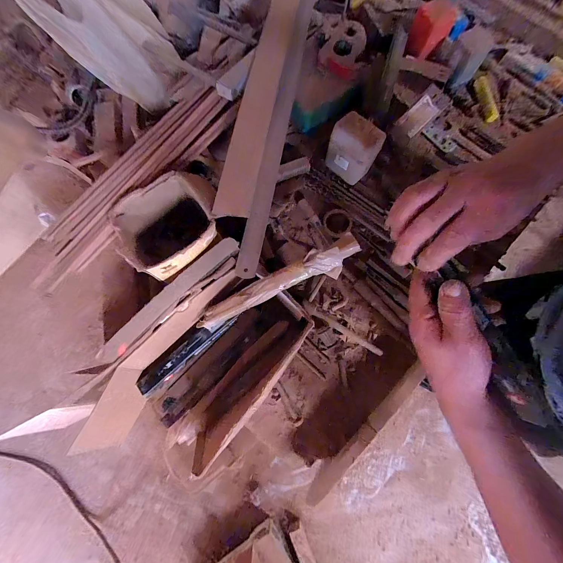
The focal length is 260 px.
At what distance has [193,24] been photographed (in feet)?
1.68

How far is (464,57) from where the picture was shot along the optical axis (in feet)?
1.70

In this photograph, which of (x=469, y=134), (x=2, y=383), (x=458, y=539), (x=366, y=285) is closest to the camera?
(x=366, y=285)

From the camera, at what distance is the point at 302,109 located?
0.52 meters

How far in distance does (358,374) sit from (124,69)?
65.0 centimetres

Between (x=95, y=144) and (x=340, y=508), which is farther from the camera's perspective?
(x=340, y=508)

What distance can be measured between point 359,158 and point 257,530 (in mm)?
1315

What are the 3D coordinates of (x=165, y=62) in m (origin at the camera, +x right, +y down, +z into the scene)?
(-0.212, -0.400, 0.479)

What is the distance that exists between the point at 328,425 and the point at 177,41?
784 millimetres

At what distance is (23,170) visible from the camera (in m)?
0.54

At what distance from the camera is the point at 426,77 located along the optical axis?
529 millimetres

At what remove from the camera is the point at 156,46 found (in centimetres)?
46.6

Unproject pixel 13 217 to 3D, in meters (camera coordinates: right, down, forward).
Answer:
(-1.203, -0.288, 1.176)

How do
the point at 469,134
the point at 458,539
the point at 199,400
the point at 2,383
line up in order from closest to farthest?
1. the point at 199,400
2. the point at 469,134
3. the point at 458,539
4. the point at 2,383

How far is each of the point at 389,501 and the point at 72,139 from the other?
1.52 metres

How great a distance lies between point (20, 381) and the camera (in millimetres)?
1207

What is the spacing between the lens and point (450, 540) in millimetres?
1001

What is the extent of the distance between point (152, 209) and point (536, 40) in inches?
32.71

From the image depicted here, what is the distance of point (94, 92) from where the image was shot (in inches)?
19.96

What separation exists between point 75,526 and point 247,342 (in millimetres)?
1367

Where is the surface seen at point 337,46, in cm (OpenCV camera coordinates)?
(10.4, -43.9, 48.8)

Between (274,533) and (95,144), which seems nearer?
(95,144)

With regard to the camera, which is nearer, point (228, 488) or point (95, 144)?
point (95, 144)
